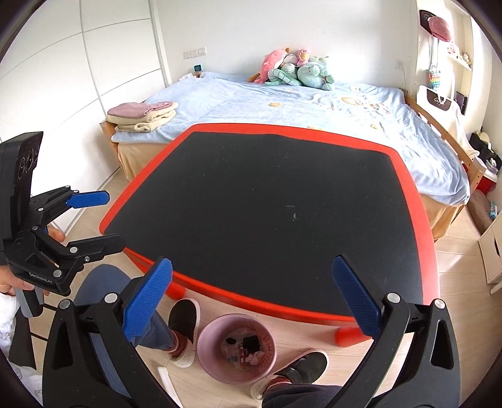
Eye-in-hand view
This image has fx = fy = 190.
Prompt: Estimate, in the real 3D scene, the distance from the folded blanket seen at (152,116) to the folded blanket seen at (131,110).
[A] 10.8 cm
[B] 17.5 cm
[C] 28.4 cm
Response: [B] 17.5 cm

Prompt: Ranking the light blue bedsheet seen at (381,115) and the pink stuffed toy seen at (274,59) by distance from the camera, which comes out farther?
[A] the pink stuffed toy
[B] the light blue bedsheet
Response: [A] the pink stuffed toy

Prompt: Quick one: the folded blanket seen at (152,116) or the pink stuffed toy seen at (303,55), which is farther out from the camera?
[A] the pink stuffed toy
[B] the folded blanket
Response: [A] the pink stuffed toy

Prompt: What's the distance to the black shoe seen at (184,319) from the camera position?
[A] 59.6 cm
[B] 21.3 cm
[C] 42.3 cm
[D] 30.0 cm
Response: [A] 59.6 cm

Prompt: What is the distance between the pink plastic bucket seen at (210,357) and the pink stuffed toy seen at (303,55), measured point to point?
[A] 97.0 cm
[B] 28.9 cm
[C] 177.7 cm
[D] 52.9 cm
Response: [C] 177.7 cm

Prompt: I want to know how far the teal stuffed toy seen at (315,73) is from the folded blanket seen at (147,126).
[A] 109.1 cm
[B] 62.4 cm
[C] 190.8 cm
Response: [A] 109.1 cm

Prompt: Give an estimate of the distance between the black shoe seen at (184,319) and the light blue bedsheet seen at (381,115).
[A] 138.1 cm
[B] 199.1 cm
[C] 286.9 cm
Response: [A] 138.1 cm

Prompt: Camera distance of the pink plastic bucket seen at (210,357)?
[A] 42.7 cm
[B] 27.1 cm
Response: [A] 42.7 cm

